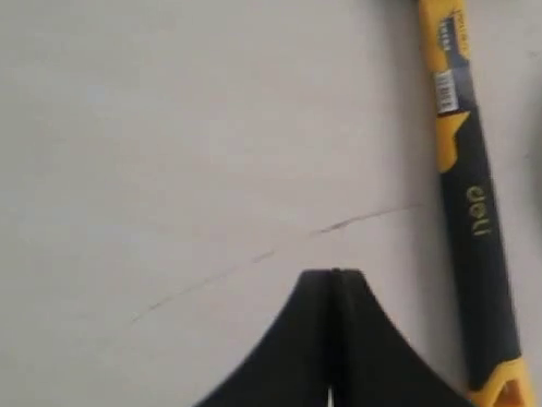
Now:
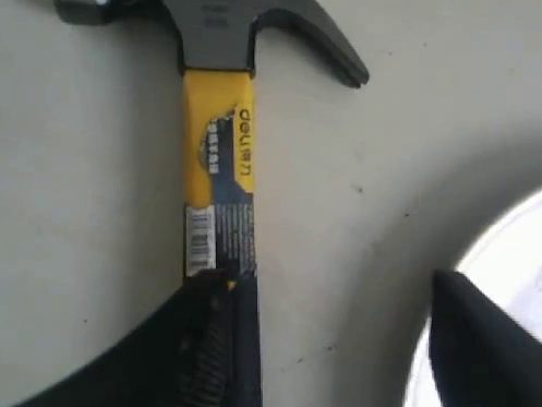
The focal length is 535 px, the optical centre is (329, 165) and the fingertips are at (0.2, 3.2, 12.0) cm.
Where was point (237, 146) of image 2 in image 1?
[458, 32]
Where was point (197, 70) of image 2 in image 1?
out of view
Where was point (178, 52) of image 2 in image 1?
out of view
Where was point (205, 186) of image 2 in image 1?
[443, 59]
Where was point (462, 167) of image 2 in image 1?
out of view
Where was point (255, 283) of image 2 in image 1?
[479, 114]
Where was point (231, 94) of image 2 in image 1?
[450, 2]
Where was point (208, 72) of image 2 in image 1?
out of view
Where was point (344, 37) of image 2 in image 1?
out of view
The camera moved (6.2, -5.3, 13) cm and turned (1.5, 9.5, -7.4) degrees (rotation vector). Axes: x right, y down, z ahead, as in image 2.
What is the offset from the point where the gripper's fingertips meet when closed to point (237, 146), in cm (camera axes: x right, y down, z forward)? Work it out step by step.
Same point in image 1: (458, 32)
Lens distortion: small
Without the rotation = (458, 32) rotated by (-1.5, -9.5, 7.4) degrees = (381, 62)
Disparity in x = 381 − 237 = 144 px
Pixels from centre = 381 − 329 = 52 px
Depth = (focal length × move right − pixels from centre × move ahead) / disparity = (535 × 6.2 − 52 × 13) / 144 = (3317 − 676) / 144 = 2641 / 144 = 18.3 cm
Right of the camera = (x − centre x) × depth / focal length = (237 − 329) × 18.3 / 535 = -3.1 cm
Down from the camera = (y − centre y) × depth / focal length = (146 − 165) × 18.3 / 535 = -0.6 cm
From the fingertips = (right, down, depth) − fingertips = (-3.1, -0.6, 18.3) − (0.2, 3.2, 12.0) = (-3.3, -3.8, 6.3) cm
If I closed now, would that point be between the fingertips? no
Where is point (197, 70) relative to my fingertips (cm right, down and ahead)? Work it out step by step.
Same point in image 1: out of view, so can't triangulate
Depth by eye ≈ 18.2 cm
Right of the camera = (x − centre x) × depth / focal length = (197 − 329) × 18.2 / 535 = -4.5 cm
Down from the camera = (y − centre y) × depth / focal length = (70 − 165) × 18.2 / 535 = -3.2 cm
From the fingertips = (right, down, depth) − fingertips = (-4.5, -3.2, 18.2) − (0.2, 3.2, 12.0) = (-4.7, -6.4, 6.2) cm
If I closed now, would that point be between the fingertips? no
